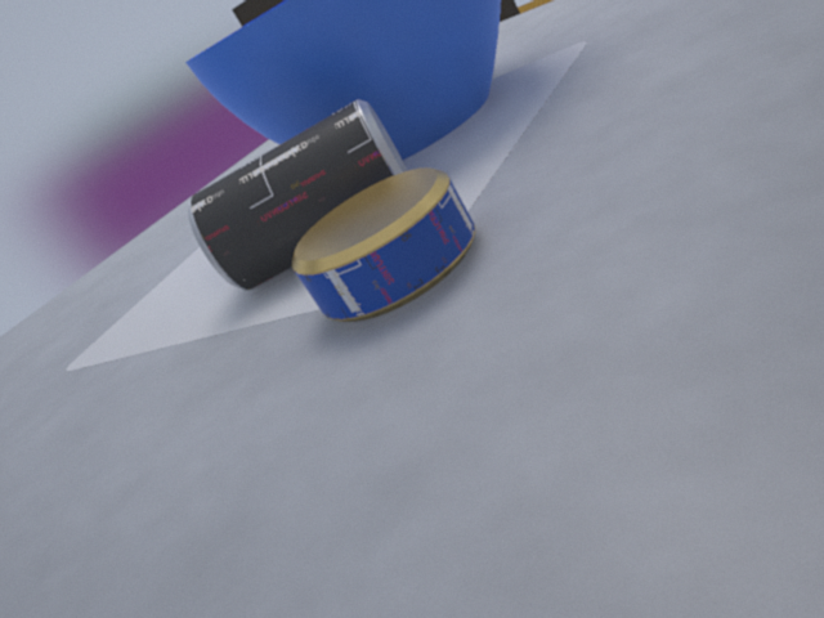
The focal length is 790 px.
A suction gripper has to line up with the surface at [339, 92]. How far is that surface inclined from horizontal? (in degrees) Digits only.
66
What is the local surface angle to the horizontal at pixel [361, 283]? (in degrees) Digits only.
90
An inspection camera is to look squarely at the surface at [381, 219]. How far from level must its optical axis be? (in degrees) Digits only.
90
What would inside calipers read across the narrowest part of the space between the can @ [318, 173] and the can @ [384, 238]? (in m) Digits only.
0.029
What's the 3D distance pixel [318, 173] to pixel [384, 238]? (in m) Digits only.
0.119
